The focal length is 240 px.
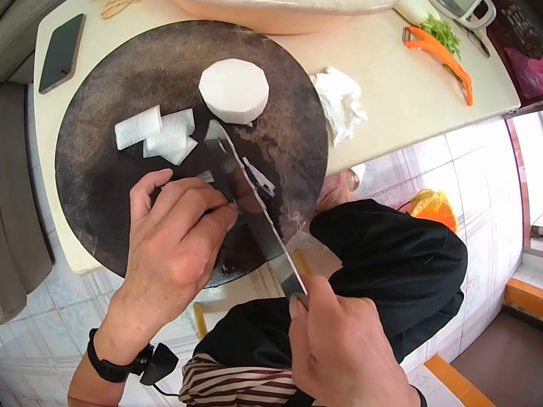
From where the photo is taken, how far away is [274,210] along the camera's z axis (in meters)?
0.22

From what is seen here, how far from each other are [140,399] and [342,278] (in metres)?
1.15

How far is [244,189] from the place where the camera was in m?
0.22

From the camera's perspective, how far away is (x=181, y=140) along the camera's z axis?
0.669 ft

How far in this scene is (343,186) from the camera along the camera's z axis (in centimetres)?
53.6

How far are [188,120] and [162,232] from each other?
0.370 feet

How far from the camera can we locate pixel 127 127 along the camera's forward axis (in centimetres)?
19.9

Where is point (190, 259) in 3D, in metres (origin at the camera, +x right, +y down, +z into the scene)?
(-0.052, 0.036, 0.145)

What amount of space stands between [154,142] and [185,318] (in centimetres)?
69.4

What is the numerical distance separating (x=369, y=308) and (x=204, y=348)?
281 millimetres

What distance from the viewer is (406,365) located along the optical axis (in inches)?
33.59

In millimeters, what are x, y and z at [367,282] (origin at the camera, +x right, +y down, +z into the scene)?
(126, 96, 275)

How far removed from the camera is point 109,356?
154mm

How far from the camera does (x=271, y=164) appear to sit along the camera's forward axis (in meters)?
0.22

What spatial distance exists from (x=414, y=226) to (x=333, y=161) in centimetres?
14.9

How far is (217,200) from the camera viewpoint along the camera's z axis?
18.8 centimetres

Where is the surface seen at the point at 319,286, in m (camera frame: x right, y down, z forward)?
(0.032, 0.053, 0.146)
